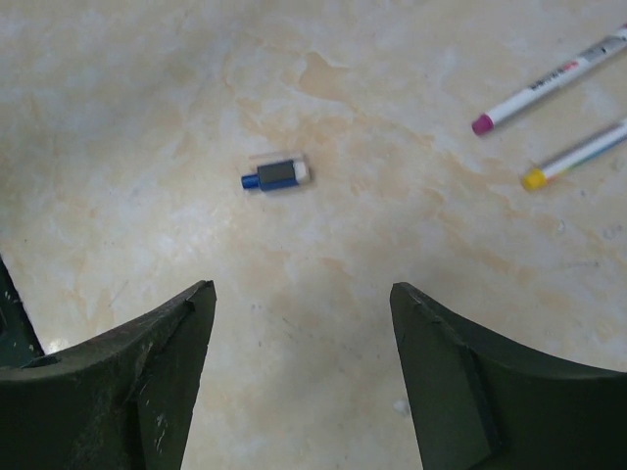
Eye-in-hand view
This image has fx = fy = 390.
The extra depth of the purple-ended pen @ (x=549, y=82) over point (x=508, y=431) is 14.8 centimeters.
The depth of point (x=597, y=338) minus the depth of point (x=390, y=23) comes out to -5.3 centimeters.
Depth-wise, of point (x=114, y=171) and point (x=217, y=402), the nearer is point (x=217, y=402).
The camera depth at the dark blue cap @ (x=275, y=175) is 22.6 centimeters.
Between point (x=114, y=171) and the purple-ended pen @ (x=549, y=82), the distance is 27.3 centimeters.
